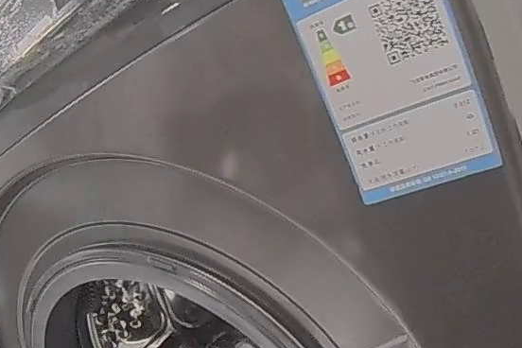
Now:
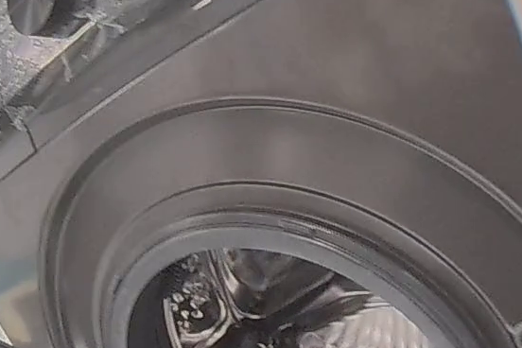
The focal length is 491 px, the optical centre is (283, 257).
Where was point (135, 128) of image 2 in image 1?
[34, 173]
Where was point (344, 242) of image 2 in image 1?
[205, 278]
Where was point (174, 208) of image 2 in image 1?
[72, 242]
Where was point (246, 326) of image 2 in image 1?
[183, 335]
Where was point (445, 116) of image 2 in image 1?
[269, 175]
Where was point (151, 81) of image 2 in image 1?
[41, 136]
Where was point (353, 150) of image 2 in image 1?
[201, 201]
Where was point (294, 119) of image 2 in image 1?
[152, 173]
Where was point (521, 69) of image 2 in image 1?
[328, 134]
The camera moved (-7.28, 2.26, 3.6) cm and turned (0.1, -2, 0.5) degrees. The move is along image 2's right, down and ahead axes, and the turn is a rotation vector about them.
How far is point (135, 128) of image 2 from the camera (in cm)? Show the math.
Match in image 1: (34, 173)
Lens distortion: too large to triangulate
Estimated depth ≈ 28.8 cm
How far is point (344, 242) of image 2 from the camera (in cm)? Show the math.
Match in image 1: (205, 278)
Lens distortion: small
Corrected for the turn = (205, 278) rotated by (-0.1, 2, -0.5) degrees = (223, 279)
Shift in x = 223 - 344 = -121 px
Pixels from centre = 223 - 283 = -60 px
Depth = (focal length × move right - pixels from centre × move ahead) / shift = (491 × (-7.28) - (-60) × 3.6) / (-121) = (-3574.48 - (-216)) / (-121) = -3358.48 / (-121) = 27.8 cm
